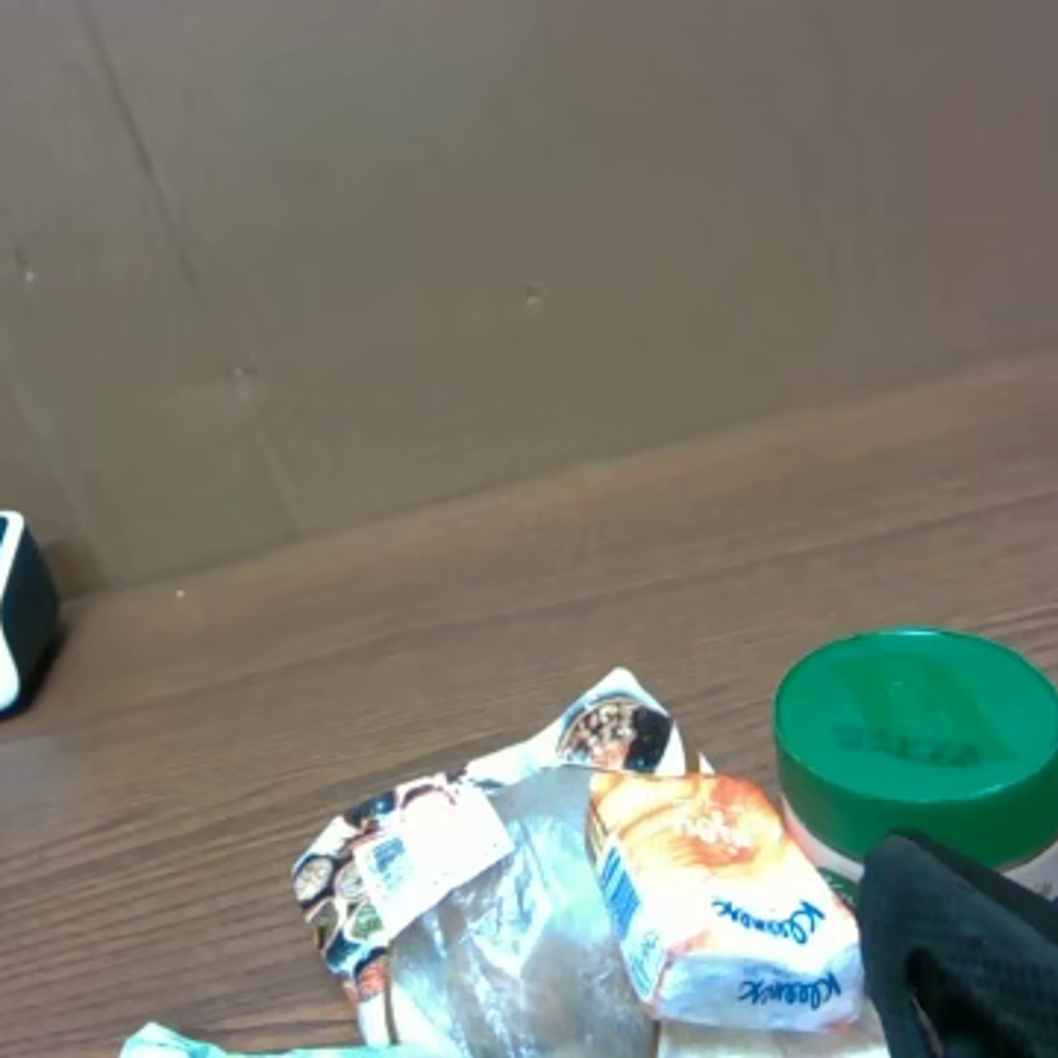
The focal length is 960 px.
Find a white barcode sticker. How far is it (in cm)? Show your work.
Location: (445, 839)
Endpoints: (369, 891), (489, 805)
Apparent span = sqrt((489 - 369)^2 + (891 - 805)^2) = 148 px
Physical span: about 4.8 cm
Distance = focal length * physical span / apparent span = 960 * 4.8 / 148 = 31.1 cm
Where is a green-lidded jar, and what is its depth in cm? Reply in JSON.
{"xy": [921, 718], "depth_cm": 22.9}
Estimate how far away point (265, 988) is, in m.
0.325
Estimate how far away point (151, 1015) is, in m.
0.331
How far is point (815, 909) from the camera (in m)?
0.230
